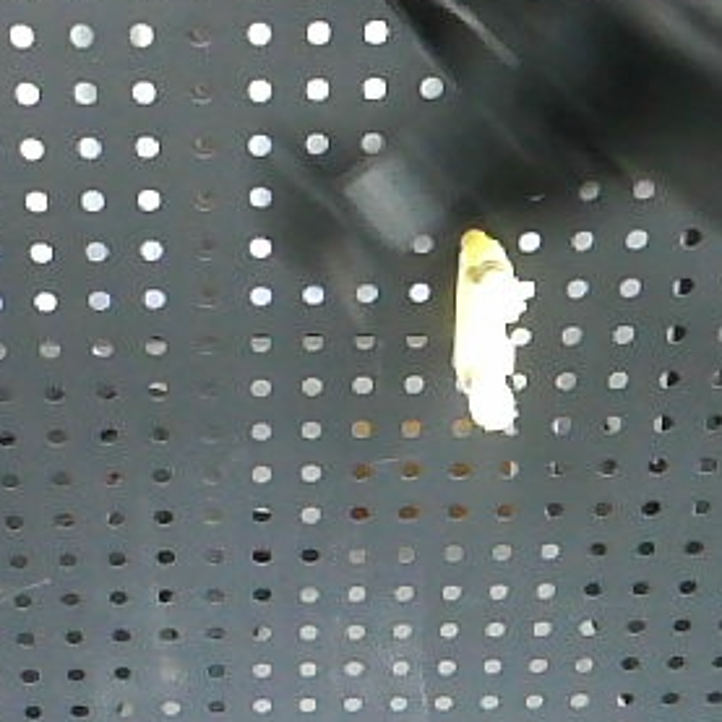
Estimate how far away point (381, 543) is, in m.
0.418
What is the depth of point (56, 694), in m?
0.443
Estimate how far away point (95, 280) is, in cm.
37.3
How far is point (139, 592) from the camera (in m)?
0.426
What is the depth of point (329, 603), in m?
0.429
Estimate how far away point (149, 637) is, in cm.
43.4
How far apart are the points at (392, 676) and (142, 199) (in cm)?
19.2
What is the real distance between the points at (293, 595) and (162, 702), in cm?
6.3
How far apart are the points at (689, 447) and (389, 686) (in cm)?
13.2
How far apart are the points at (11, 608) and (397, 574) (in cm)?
12.9
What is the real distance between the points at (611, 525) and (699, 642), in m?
0.060
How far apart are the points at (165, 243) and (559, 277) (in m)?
0.116
